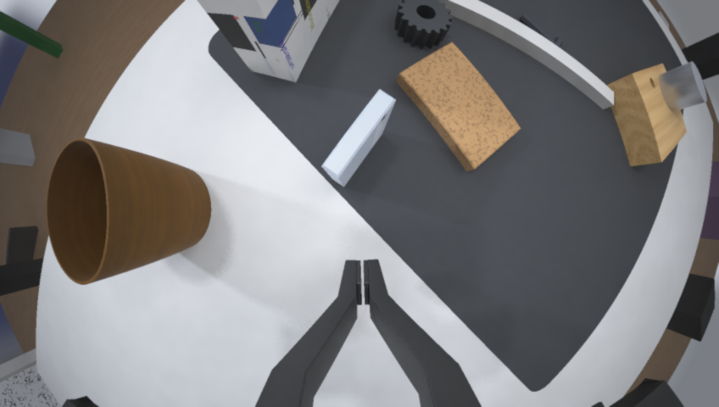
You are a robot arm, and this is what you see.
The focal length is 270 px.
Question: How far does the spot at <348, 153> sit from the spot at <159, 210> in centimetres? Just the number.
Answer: 9

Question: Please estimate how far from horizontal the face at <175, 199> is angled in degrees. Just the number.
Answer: 88

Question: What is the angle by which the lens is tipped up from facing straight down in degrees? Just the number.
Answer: 1

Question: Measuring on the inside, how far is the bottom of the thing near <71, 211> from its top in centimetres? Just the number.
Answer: 8

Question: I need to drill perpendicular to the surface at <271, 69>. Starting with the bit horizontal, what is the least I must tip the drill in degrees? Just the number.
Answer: 0

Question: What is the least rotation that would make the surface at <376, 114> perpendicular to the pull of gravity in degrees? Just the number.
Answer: 2

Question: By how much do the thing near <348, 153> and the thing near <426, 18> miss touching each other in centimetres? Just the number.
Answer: 6

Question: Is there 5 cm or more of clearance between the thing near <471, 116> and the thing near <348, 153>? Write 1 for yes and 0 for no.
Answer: 0

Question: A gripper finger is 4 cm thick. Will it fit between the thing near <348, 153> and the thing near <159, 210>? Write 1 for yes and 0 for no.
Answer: 1

